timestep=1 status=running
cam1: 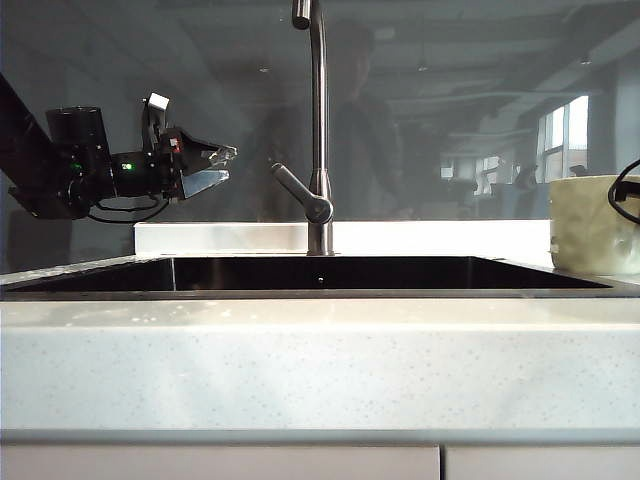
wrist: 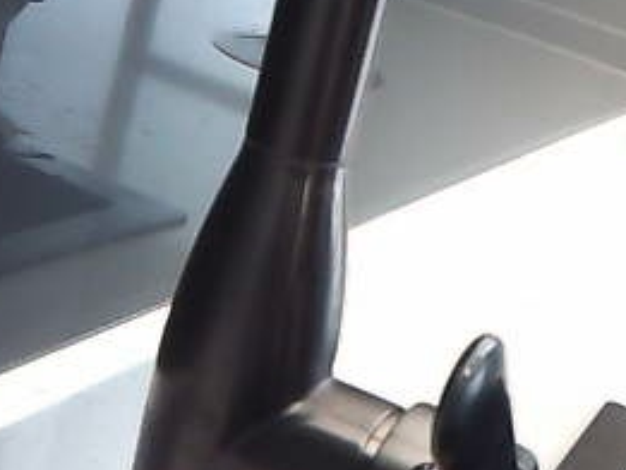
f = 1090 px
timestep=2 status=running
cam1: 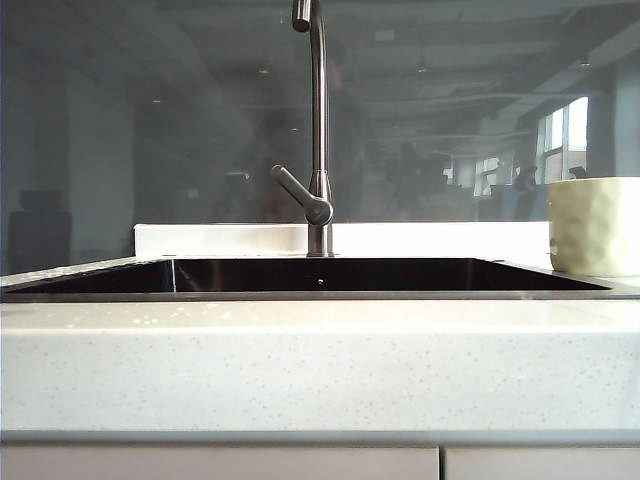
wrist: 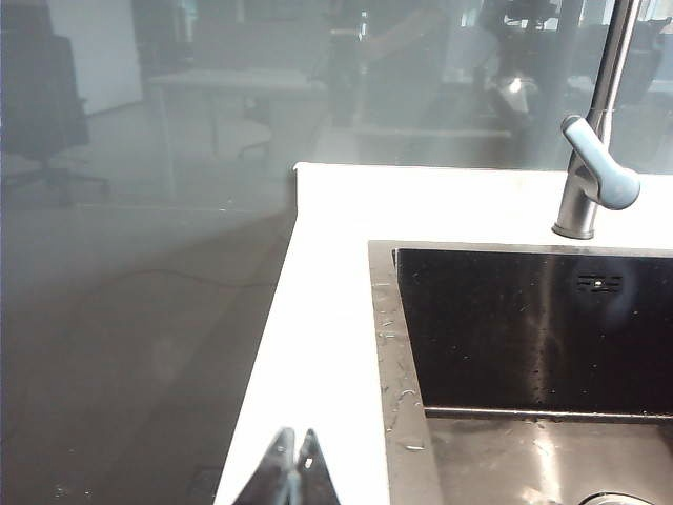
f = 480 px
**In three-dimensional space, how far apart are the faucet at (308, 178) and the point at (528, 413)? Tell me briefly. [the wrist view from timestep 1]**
Straight line: 25.7 cm.

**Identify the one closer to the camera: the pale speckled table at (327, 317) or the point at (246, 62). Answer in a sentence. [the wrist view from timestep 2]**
That would be the pale speckled table at (327, 317).

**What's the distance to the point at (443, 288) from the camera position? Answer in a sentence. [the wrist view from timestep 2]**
I'd estimate 51.3 cm.

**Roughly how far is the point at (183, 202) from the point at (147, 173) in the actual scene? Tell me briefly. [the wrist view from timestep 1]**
2.5 cm

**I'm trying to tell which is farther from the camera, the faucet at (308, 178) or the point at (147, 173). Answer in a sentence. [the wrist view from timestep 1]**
It's the point at (147, 173).

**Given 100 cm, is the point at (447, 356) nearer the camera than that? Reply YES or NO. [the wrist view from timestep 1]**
YES.

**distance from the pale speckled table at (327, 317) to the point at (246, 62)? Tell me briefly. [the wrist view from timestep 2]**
Close to 35.7 cm.

